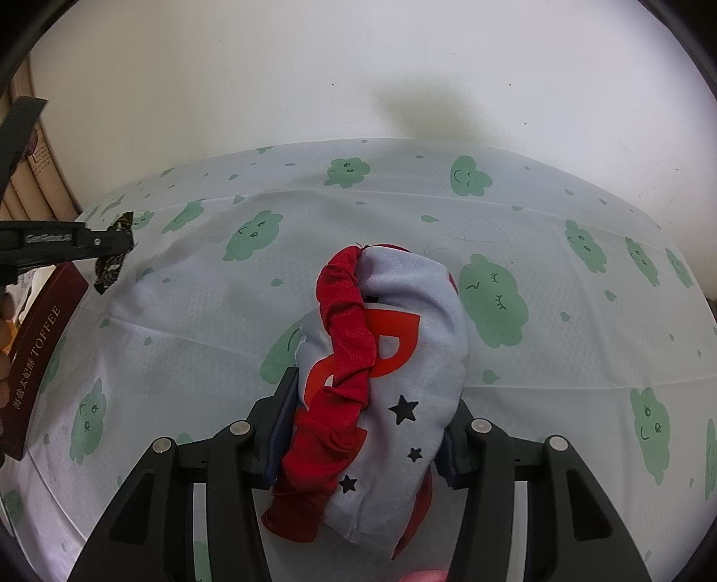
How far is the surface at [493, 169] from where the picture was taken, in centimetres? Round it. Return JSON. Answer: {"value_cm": 23}
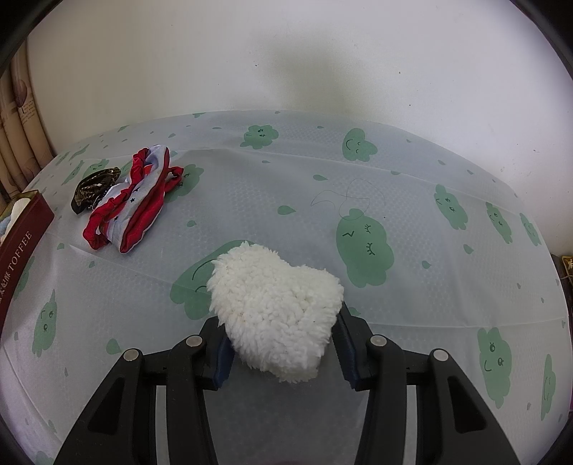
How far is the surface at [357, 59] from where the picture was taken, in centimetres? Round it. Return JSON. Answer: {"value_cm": 20}
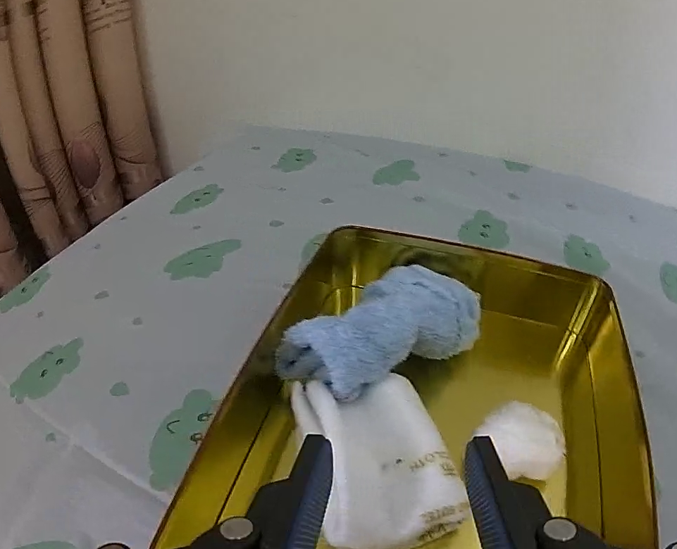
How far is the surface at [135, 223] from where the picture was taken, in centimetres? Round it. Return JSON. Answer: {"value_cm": 40}
